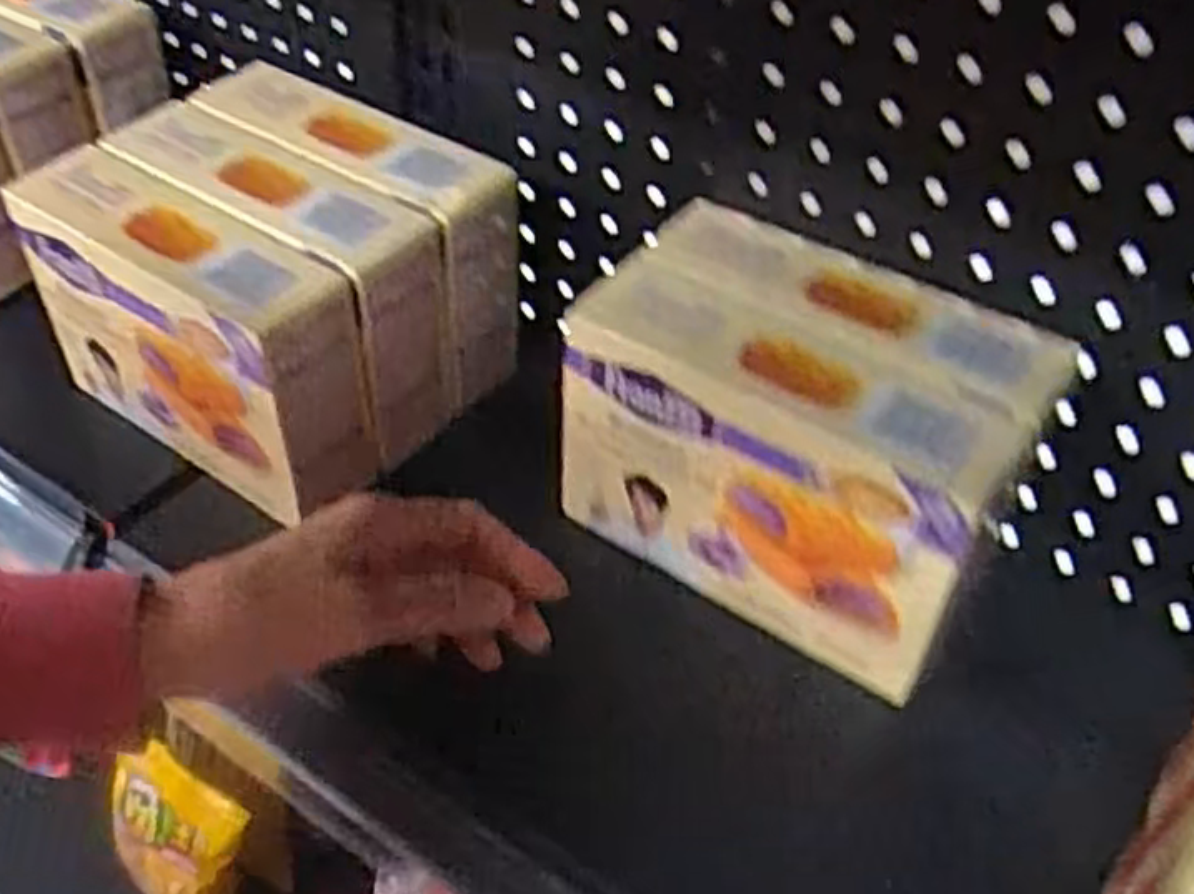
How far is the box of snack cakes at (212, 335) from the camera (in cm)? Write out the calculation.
Endpoints: (2, 190), (375, 445)
True size ≈ 20.8 cm
Size in the image = √((375 − 2)² + (445 − 190)²) = 452 px
Focal length ≈ 1160 px
Distance from the camera = focal length × true size ÷ size in the image = 1160 × 20.8 ÷ 452 = 53.4 cm
